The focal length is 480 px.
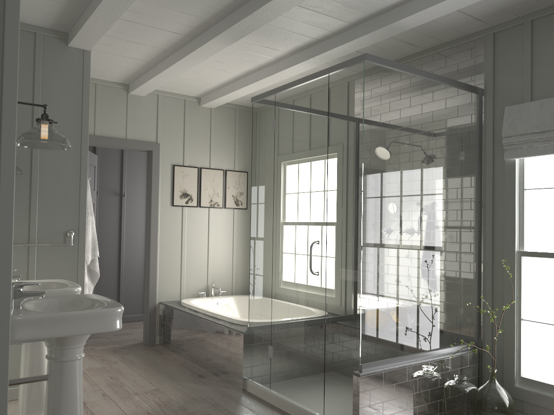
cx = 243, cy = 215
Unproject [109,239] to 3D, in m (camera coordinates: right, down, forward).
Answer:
(-1.75, 0.32, 6.25)

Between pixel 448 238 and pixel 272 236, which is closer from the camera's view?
pixel 448 238

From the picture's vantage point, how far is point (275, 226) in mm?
3585

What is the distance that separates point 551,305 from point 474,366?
674 mm

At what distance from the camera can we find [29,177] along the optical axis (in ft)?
11.7

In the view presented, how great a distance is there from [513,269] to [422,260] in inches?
26.5

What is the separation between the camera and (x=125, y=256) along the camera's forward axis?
251 inches

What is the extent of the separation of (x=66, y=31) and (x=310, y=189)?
225cm

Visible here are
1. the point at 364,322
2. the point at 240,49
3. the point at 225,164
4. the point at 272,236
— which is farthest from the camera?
the point at 225,164

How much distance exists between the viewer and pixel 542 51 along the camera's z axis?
10.4ft

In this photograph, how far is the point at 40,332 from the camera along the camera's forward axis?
2107mm

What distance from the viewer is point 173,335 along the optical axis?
16.1 feet

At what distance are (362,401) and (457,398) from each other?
0.72 metres

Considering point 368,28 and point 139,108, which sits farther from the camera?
point 139,108

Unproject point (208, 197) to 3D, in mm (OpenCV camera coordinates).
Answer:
(-406, -203, 5547)

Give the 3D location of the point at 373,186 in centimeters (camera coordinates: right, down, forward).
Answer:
(79, -17, 291)

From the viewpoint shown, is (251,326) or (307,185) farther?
(251,326)

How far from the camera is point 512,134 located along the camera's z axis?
3.25 metres

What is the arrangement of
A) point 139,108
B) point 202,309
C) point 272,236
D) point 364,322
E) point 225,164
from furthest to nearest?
point 225,164
point 139,108
point 202,309
point 272,236
point 364,322

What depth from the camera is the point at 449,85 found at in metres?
3.33

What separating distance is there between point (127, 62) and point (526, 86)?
3220mm

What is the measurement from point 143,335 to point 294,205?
3093 millimetres

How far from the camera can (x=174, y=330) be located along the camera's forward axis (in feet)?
16.0
